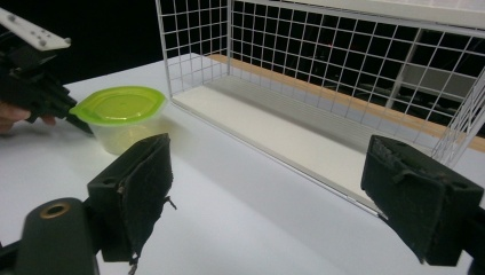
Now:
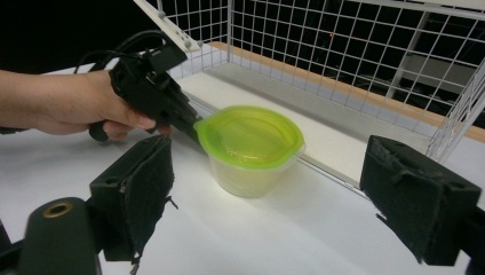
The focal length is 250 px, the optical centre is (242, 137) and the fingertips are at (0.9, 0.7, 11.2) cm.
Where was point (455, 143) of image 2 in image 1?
[458, 158]
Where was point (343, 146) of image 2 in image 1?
[344, 158]
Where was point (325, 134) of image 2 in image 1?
[325, 146]
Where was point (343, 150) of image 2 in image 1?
[344, 163]
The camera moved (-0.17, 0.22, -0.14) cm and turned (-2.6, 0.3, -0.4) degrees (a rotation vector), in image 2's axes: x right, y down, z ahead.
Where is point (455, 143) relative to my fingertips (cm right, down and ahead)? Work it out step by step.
Match in image 1: (458, 158)
Lens distortion: small
Without the rotation = (458, 158) rotated by (2.6, -0.3, 0.4) degrees = (455, 148)
Parallax in y = 148 - 143 = 5 px, too small to triangulate
Depth by eye ≈ 19.9 cm
Right of the camera ≈ 17.2 cm
Down from the camera ≈ 0.5 cm
From the fingertips = (right, down, depth) - fingertips = (17.2, 0.5, 19.9) - (0.9, 0.7, 11.2) = (16.3, -0.2, 8.7) cm
Between the fingers? no
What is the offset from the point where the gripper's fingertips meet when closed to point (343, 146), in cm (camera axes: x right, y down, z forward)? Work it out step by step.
Match in image 1: (344, 158)
Lens distortion: small
Without the rotation = (344, 158) rotated by (2.6, -0.3, 0.4) degrees = (342, 147)
Parallax in x = 342 - 343 = -1 px, too small to triangulate
Depth by eye ≈ 32.6 cm
Right of the camera = (x - centre x) * depth / focal length = (343 - 242) * 32.6 / 250 = 13.2 cm
Down from the camera = (y - centre y) * depth / focal length = (146 - 137) * 32.6 / 250 = 1.2 cm
From the fingertips = (right, down, depth) - fingertips = (13.2, 1.2, 32.6) - (0.9, 0.7, 11.2) = (12.3, 0.5, 21.4) cm
Between the fingers? no
